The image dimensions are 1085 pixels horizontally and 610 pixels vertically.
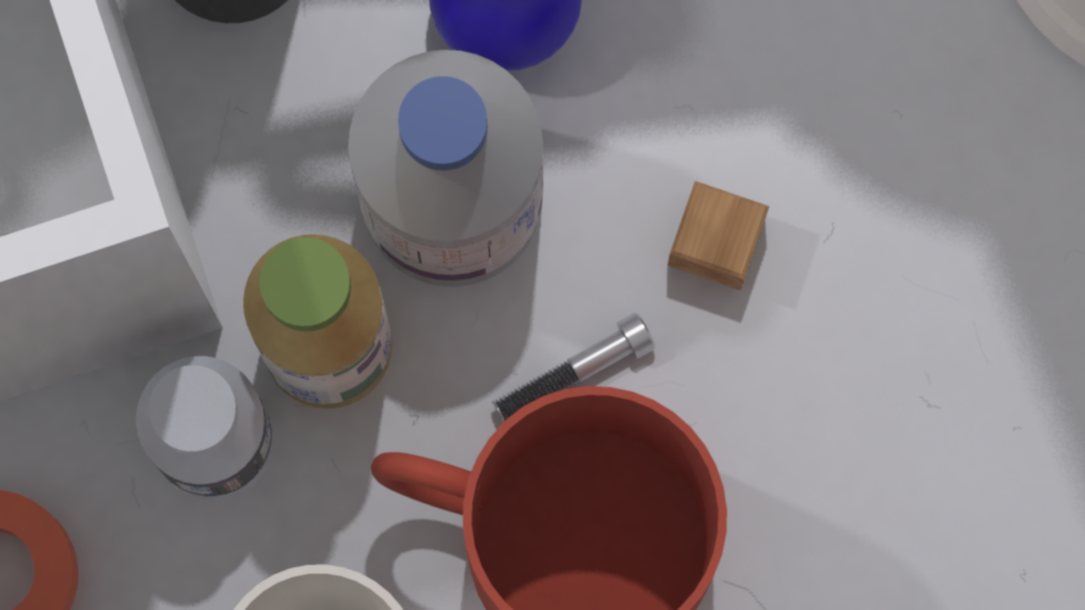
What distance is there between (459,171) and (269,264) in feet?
0.246

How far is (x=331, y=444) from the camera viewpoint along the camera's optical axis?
1493mm

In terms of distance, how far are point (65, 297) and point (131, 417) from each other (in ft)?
0.523

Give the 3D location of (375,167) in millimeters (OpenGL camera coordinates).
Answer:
(-58, 47, -1394)

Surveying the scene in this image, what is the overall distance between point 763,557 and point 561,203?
0.151 meters

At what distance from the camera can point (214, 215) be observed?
1.506 meters

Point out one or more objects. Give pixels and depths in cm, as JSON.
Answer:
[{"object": "block", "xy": [717, 235], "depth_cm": 147.6}]

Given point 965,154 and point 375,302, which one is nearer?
point 375,302

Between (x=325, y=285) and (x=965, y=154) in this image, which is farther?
(x=965, y=154)

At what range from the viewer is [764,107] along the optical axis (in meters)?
1.513

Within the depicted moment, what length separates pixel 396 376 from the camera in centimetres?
149.7

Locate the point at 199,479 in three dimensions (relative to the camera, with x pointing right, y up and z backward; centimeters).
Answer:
(-12.0, -6.1, -142.5)

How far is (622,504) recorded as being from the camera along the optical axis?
4.875 ft

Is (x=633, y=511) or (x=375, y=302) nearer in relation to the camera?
(x=375, y=302)

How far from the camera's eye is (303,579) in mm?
1400

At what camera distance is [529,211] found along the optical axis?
1.437 meters

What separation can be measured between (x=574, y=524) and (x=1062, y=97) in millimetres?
243

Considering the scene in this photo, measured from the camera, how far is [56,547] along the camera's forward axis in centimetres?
146.8
